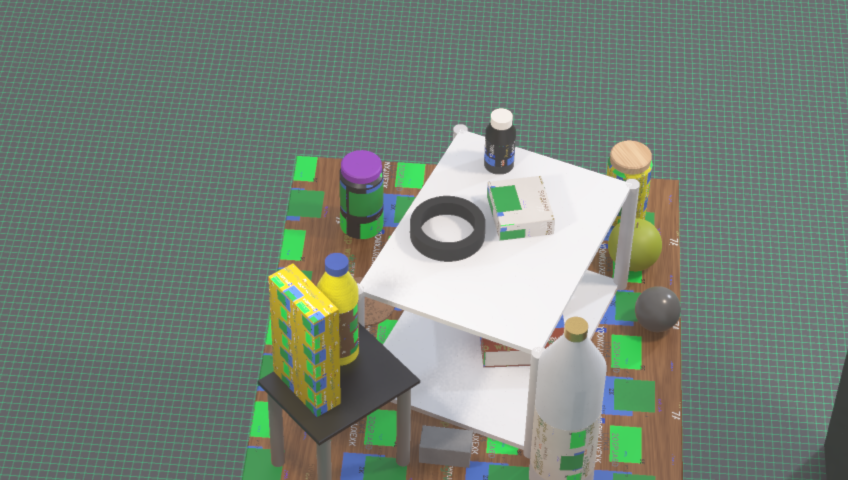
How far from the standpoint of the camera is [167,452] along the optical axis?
12.127 feet

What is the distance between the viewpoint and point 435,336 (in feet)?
9.941

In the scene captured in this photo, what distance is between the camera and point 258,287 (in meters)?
3.974

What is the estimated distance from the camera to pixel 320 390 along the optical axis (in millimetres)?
2679

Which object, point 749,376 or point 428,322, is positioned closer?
point 428,322

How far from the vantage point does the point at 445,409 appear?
2936 mm

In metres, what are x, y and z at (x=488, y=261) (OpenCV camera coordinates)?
(0.088, 0.029, 2.858)

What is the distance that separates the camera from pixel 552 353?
105.35 inches

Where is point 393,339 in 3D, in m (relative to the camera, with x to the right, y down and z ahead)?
(-0.044, 0.143, 3.025)

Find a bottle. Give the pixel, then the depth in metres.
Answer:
[500, 143], 2.932 metres

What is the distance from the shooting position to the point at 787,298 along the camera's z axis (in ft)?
13.046

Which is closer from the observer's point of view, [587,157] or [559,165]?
[559,165]

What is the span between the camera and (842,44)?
4493mm

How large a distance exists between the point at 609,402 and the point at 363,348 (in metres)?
0.390

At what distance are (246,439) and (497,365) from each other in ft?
2.814

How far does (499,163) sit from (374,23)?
161.1 cm

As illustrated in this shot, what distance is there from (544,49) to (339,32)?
1.444 feet

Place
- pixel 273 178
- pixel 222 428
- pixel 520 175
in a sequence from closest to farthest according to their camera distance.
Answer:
pixel 520 175 < pixel 222 428 < pixel 273 178
